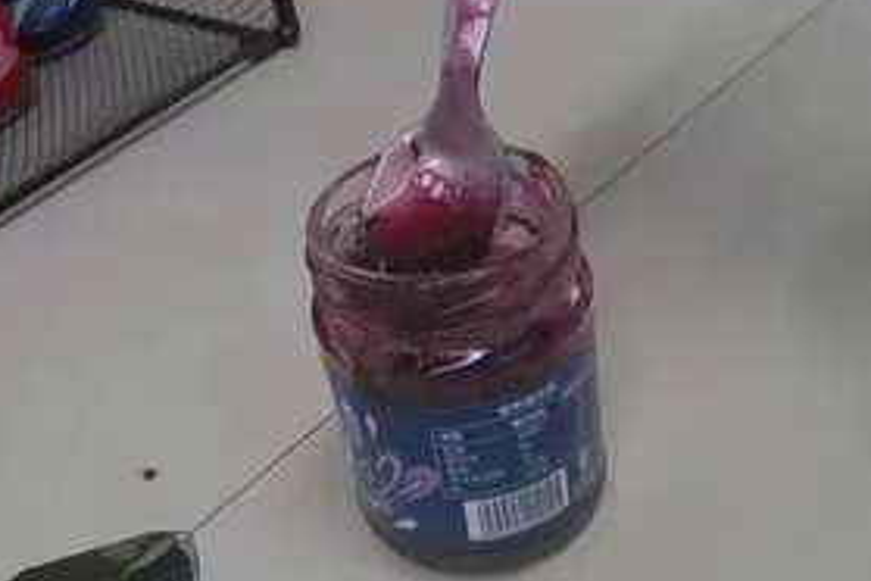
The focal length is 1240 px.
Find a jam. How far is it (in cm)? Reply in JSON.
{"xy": [460, 363], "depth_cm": 23.0}
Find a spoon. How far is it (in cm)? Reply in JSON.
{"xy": [438, 182], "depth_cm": 23.4}
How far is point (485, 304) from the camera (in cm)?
22.4
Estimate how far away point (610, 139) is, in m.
0.40
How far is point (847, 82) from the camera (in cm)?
40.8
